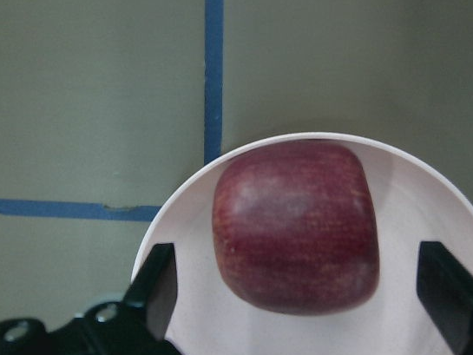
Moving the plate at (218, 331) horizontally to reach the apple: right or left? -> Right
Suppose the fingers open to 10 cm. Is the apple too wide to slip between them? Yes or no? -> No
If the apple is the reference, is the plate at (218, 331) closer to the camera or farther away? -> Farther
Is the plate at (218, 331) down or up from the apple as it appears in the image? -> Down
